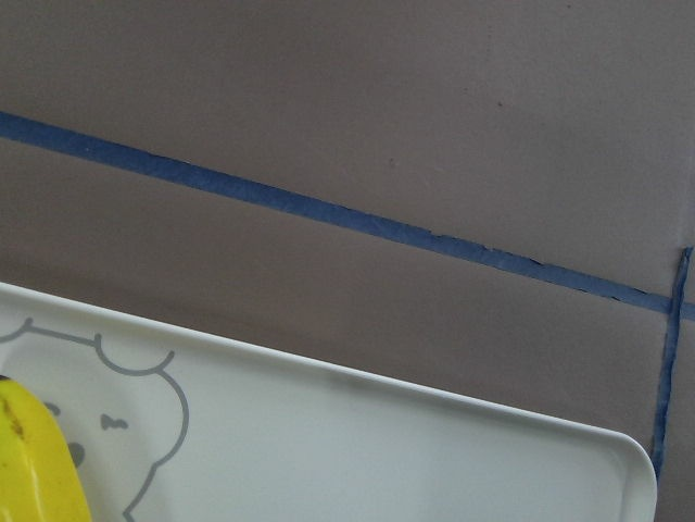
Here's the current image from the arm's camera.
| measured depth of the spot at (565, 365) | 10.8 in |
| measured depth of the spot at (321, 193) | 9.4 in |
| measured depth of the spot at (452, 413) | 9.8 in |
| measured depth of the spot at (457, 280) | 10.1 in |
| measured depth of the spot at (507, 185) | 10.6 in |
